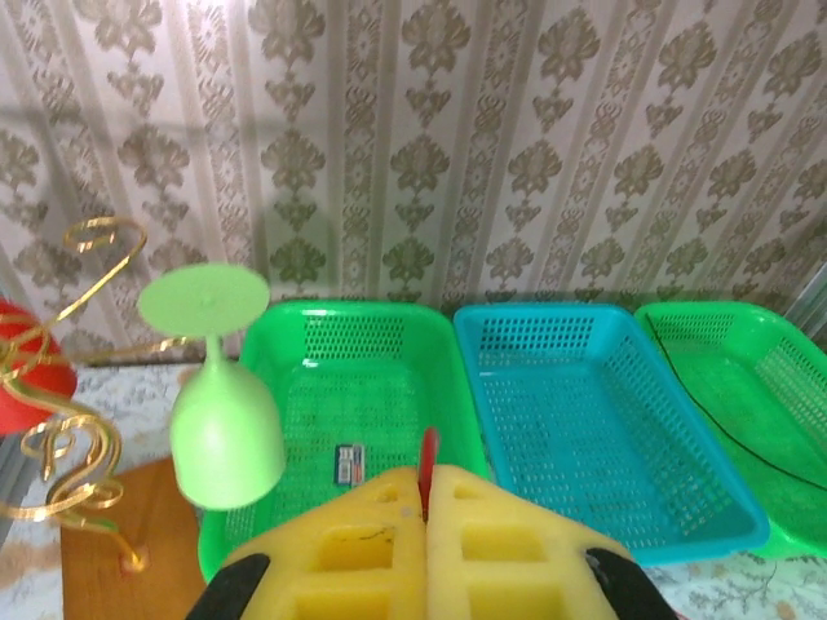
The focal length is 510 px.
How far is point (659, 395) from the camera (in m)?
0.63
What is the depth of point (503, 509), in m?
0.07
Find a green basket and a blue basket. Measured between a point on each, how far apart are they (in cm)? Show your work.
Green basket: pixel (756, 373), depth ≈ 78.7 cm
Blue basket: pixel (596, 433), depth ≈ 67.8 cm
Offset across the image ≈ 30.1 cm
Depth offset = 78.7 − 67.8 = 10.9 cm
Distance = √(offset across the image² + depth offset²) = √(30.1² + 10.9²) = 32.0 cm
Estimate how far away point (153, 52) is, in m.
0.46
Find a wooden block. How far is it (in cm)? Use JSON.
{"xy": [153, 516], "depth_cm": 51.6}
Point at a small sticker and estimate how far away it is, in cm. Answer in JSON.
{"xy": [349, 474], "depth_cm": 58.9}
